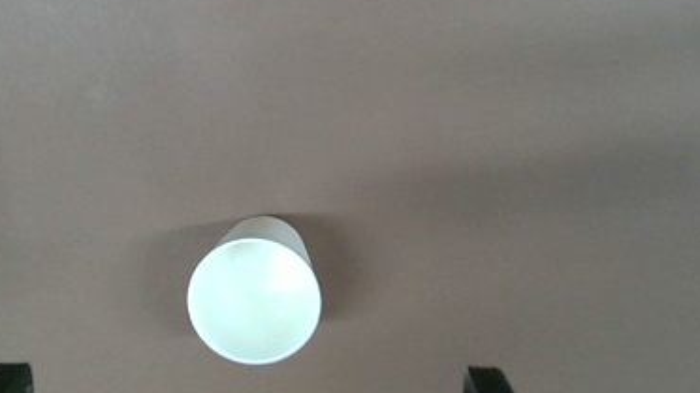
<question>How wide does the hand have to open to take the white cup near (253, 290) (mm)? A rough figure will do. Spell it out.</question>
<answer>seventy-nine millimetres</answer>
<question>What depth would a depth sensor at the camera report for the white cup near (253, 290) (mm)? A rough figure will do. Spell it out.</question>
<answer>four hundred eighteen millimetres</answer>
